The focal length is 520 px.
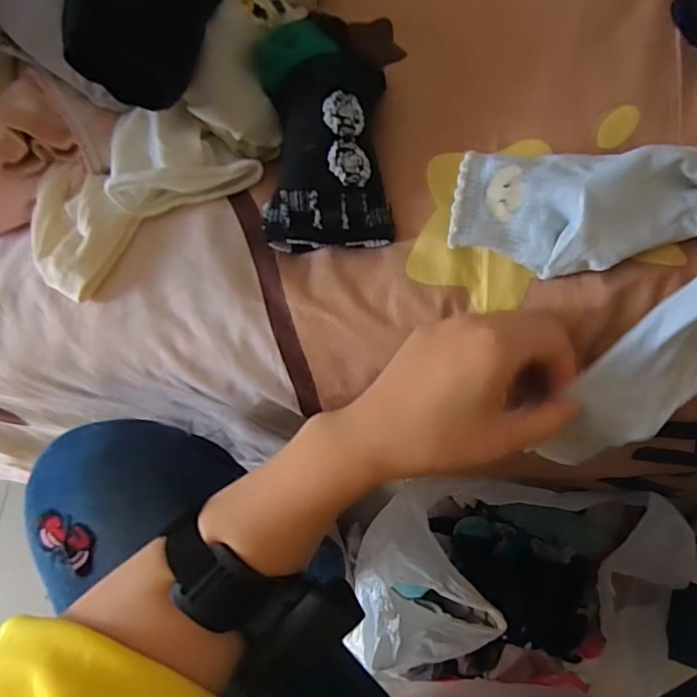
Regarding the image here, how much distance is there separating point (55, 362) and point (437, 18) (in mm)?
336

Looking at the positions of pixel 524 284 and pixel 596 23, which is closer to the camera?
pixel 524 284

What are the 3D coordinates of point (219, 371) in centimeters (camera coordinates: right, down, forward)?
(-7.7, 1.9, 35.0)

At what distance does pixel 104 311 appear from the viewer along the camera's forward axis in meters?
0.35

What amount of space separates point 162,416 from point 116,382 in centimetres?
6.7

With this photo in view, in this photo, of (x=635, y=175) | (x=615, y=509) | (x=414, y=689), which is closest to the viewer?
(x=635, y=175)

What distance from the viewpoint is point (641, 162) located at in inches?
10.85

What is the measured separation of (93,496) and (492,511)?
451 millimetres

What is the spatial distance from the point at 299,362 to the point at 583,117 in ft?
0.77

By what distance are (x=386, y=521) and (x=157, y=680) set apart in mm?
292

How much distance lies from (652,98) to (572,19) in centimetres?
8.2

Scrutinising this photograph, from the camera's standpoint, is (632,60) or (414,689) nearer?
(632,60)

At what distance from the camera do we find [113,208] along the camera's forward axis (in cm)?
35.1

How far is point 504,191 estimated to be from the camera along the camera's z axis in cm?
29.8

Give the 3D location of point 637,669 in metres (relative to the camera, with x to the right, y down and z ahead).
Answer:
(0.289, 0.323, 0.432)

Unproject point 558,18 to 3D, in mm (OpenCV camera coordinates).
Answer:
(146, -218, 369)

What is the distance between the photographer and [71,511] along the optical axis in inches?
12.35

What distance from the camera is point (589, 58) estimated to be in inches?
13.75

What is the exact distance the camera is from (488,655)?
1.802 feet

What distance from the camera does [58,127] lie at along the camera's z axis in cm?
36.0

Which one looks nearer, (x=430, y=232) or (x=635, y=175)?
(x=635, y=175)

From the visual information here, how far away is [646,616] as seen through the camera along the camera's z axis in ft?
1.52

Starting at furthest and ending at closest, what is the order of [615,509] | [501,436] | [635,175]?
[615,509], [635,175], [501,436]
